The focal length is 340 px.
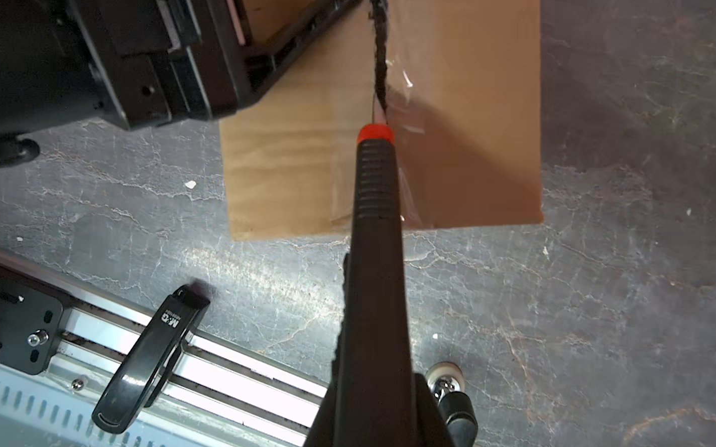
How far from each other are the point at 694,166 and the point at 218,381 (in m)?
0.47

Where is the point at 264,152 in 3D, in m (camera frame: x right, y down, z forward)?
(-0.037, -0.027, 0.136)

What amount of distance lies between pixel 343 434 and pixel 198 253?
285mm

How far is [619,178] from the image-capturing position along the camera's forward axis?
29.8 cm

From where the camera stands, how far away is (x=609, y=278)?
0.31 metres

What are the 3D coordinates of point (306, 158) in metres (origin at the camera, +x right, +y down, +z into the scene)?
(-0.021, -0.025, 0.136)

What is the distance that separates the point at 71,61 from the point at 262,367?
273mm

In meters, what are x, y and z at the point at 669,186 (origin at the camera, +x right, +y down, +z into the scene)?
(0.287, -0.032, 0.299)

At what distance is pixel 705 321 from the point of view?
315 millimetres

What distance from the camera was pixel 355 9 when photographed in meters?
0.13

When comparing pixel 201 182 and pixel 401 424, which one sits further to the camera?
pixel 201 182

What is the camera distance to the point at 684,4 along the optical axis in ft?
0.91

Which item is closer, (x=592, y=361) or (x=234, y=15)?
(x=234, y=15)

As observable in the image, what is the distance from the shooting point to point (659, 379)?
323mm

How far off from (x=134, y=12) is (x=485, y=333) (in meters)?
0.33

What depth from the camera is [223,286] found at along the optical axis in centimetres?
31.2

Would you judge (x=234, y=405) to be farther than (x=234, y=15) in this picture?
Yes

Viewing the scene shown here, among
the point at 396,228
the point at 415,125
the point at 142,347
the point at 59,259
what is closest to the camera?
the point at 396,228

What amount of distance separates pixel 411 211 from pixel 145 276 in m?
0.28

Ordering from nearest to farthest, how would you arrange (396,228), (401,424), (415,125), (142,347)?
(401,424)
(396,228)
(415,125)
(142,347)

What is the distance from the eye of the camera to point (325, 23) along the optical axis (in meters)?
0.13

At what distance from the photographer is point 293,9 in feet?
0.45

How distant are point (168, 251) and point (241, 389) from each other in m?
0.13
